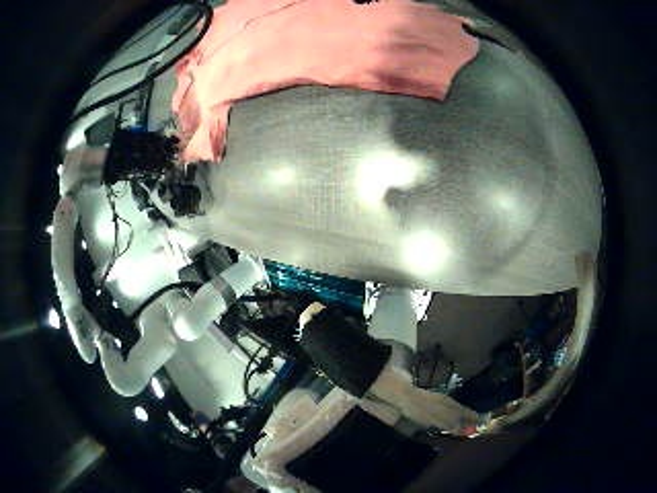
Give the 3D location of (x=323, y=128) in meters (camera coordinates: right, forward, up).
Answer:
(0.001, 0.150, 0.129)

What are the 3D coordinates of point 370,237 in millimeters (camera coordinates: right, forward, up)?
(60, 188, 7)

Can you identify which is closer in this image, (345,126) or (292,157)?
(345,126)

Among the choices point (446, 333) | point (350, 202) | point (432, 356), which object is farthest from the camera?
point (432, 356)

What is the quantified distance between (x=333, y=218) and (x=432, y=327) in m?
1.590

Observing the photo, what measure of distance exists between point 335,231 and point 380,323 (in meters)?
0.186

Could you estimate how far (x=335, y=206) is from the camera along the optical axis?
19.0cm

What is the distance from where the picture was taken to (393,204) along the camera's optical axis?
6.20 inches

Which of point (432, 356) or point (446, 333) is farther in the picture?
point (432, 356)

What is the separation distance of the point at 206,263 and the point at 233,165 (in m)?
1.632

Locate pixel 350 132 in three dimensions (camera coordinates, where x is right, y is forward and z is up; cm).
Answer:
(2.9, 14.1, 11.7)

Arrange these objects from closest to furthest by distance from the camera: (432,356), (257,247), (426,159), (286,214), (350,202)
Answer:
1. (426,159)
2. (350,202)
3. (286,214)
4. (257,247)
5. (432,356)

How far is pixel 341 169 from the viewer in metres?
0.165

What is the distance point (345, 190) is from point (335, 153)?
44 mm

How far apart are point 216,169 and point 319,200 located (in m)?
0.245

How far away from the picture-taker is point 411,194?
0.144m

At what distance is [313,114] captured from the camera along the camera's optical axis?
0.146m

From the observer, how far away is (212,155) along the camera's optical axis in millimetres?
217

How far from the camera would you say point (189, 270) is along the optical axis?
1235mm

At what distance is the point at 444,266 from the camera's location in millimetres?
157

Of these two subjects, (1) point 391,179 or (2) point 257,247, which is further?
(2) point 257,247

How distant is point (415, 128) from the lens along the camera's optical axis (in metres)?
0.112

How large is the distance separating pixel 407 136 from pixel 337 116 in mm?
76
